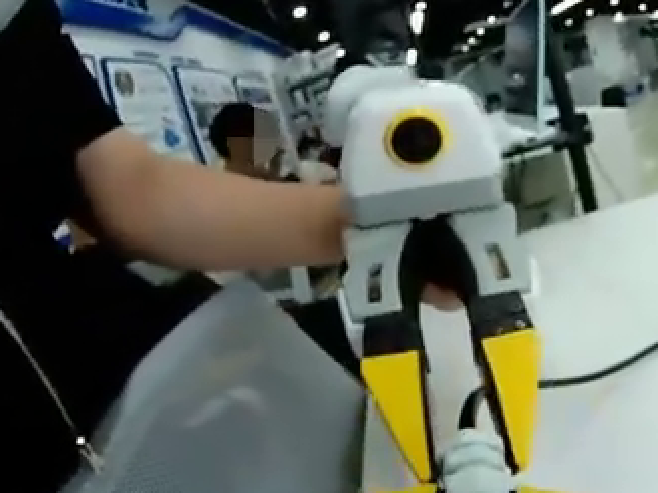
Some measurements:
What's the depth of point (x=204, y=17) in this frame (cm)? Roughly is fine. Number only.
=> 302
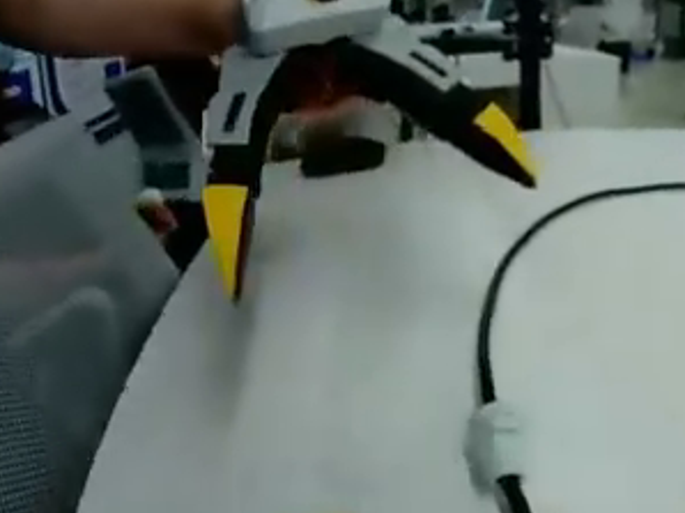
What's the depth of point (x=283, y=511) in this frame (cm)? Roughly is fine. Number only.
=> 18
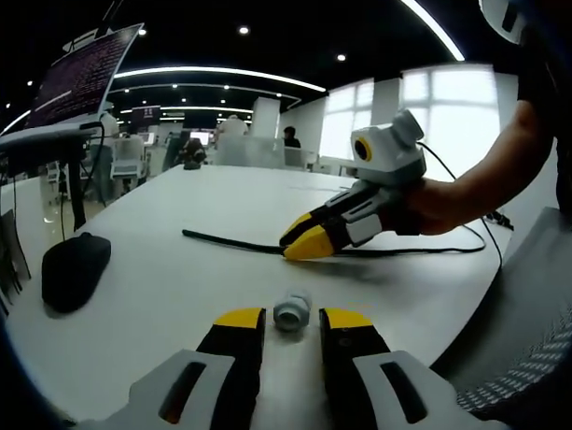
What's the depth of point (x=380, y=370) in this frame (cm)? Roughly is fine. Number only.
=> 5
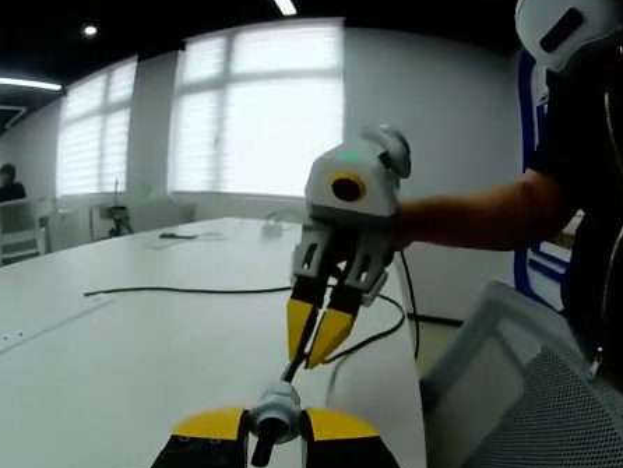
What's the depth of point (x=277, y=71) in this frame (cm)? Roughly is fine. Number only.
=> 245
